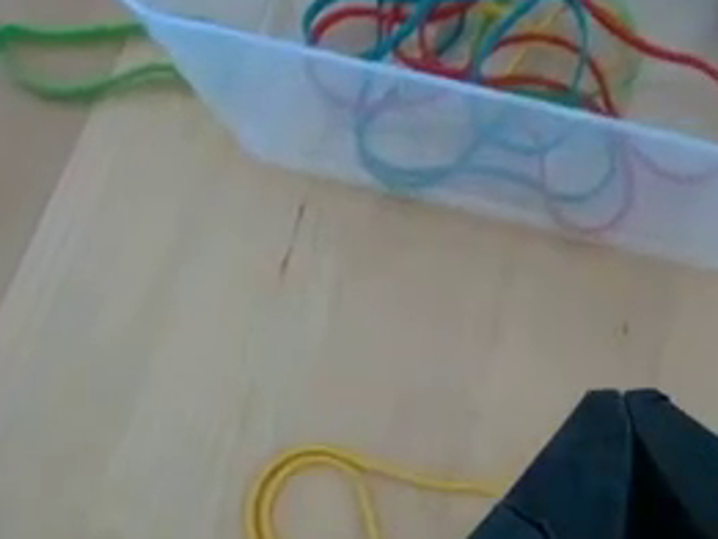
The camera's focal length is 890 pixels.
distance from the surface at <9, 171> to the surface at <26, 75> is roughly three centimetres
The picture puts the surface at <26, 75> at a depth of thirty centimetres.
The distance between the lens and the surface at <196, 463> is twenty-five centimetres.
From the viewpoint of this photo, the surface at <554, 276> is twenty-six centimetres away.
